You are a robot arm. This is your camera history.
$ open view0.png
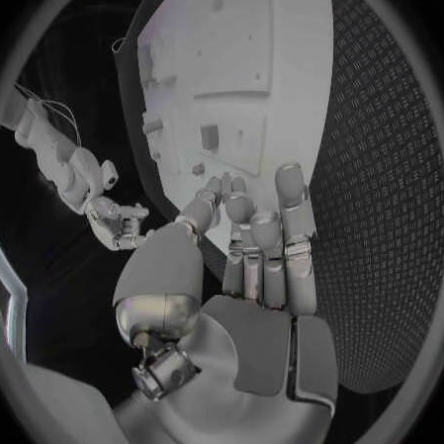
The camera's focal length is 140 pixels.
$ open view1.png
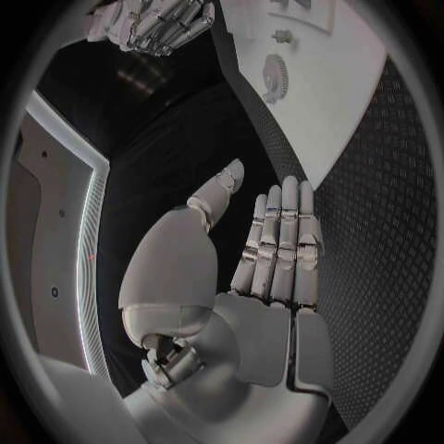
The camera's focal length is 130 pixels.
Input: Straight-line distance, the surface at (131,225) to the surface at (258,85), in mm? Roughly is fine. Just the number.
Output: 1143
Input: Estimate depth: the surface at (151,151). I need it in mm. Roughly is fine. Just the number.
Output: 1130
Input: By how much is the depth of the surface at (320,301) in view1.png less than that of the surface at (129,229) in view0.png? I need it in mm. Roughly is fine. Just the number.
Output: 93
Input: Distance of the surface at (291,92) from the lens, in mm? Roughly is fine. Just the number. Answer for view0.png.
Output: 82
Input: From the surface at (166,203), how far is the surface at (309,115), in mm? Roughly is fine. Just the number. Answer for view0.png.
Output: 438
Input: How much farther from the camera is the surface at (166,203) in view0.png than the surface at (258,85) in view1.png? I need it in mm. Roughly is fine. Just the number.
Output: 209
